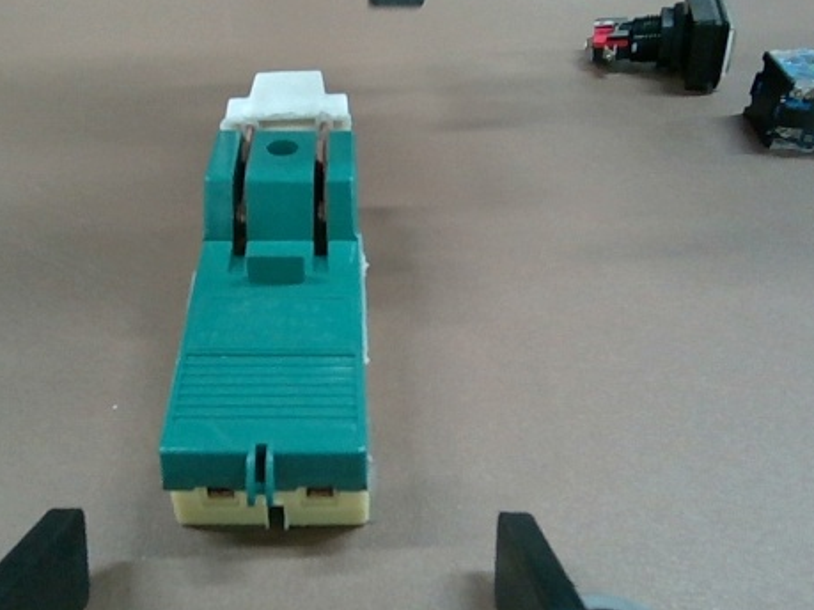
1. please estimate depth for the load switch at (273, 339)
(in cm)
~16.1 centimeters
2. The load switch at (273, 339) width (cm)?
~4.4 centimeters
